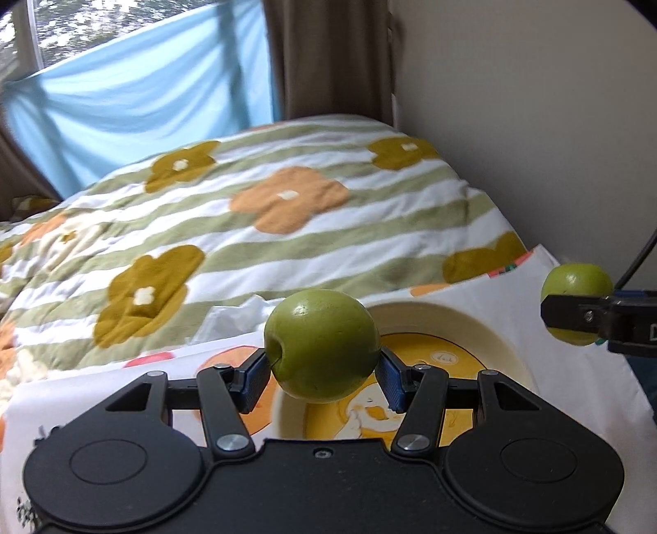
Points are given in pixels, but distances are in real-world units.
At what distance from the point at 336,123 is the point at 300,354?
1118 millimetres

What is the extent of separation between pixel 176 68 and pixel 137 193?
2.149 ft

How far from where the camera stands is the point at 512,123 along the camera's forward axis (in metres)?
0.659

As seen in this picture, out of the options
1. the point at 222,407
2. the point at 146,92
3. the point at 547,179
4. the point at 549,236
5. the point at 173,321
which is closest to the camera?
the point at 222,407

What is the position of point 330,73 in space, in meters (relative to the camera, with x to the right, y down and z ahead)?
(0.029, -0.896, 1.073)

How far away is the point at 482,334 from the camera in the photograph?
23.0cm

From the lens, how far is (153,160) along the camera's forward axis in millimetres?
955

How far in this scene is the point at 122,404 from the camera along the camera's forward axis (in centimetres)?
7.6

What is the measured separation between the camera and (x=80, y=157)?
102.8 centimetres

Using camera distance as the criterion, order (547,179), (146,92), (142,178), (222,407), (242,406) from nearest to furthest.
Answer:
1. (222,407)
2. (242,406)
3. (547,179)
4. (142,178)
5. (146,92)

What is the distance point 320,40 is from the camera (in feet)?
3.096

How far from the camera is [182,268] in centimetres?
59.9

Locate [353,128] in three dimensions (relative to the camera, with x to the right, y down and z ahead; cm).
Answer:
(10.9, -57.1, 100.9)

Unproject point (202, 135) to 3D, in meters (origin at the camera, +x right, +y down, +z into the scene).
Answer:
(-0.570, -0.707, 1.242)

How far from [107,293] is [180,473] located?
71.9cm

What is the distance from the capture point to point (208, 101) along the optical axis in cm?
114.3

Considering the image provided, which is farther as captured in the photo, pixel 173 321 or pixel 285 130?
pixel 285 130

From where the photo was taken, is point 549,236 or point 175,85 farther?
point 175,85

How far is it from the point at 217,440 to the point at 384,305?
205 mm

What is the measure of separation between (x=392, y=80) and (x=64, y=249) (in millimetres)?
1403

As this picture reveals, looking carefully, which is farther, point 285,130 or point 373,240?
point 285,130

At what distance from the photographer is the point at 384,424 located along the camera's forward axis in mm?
212

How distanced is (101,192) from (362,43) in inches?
47.35
